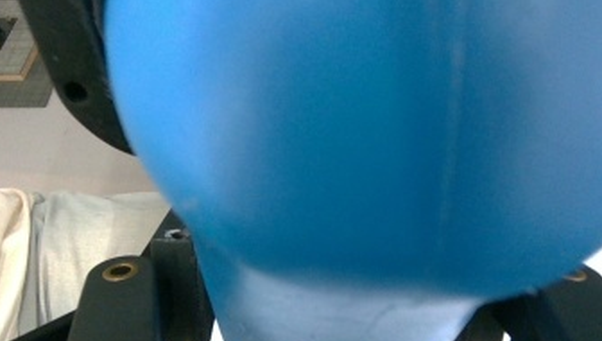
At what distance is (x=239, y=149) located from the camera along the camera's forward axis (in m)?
0.044

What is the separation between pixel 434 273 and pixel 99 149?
1.179 m

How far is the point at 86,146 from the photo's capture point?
1.076 meters

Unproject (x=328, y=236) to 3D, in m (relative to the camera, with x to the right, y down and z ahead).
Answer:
(0.003, 0.008, 0.047)

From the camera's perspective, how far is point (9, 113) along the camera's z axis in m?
1.133

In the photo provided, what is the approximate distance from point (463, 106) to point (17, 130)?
4.481 feet

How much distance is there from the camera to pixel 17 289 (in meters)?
0.359

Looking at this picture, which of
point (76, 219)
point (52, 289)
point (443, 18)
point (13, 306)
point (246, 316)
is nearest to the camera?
point (443, 18)

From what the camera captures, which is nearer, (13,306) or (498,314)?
(498,314)

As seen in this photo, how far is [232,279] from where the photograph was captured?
6.0 centimetres

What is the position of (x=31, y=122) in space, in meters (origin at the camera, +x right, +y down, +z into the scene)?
(-0.803, -0.142, 1.114)

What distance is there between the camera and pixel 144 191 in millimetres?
1008

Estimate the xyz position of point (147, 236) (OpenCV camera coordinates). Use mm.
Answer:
(-171, 73, 423)

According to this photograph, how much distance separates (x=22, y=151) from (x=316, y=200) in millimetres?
1292

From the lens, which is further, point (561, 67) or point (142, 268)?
point (142, 268)

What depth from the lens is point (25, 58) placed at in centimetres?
122.3

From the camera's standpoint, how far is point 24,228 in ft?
1.288

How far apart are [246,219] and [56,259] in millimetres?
432

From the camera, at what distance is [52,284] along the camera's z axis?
38.3 cm

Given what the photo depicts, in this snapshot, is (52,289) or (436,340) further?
(52,289)

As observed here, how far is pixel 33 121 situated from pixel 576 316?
4.462 feet

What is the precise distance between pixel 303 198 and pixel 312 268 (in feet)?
0.036

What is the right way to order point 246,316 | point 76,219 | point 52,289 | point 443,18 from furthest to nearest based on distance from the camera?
point 76,219 → point 52,289 → point 246,316 → point 443,18
